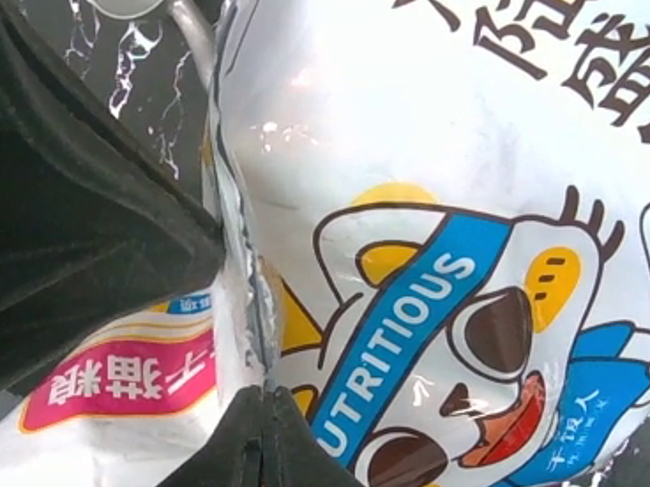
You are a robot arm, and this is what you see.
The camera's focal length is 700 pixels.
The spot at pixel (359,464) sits 18.0 centimeters from the camera.
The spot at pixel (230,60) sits 14.8 centimeters from the camera.
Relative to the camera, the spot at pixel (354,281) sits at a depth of 16.4 centimeters.
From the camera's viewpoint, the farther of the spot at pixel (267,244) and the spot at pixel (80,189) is the spot at pixel (267,244).
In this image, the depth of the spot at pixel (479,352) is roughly 17.7 centimeters.
